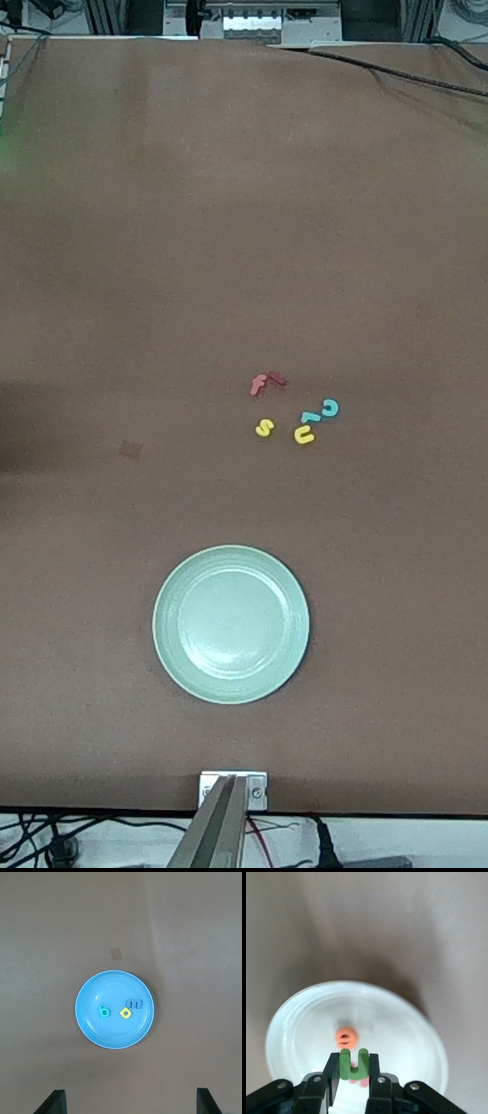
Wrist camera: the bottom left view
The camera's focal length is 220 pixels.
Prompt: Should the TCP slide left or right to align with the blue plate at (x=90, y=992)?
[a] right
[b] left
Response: b

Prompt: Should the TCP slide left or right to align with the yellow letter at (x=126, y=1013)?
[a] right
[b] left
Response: b

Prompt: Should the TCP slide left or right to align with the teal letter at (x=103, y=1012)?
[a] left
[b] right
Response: a

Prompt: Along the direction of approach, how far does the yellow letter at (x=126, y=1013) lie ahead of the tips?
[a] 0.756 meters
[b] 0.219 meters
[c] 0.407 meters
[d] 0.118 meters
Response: c

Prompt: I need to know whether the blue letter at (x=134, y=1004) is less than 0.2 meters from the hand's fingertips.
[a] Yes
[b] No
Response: b

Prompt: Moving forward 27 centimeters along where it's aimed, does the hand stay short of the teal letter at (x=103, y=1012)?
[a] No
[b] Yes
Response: b

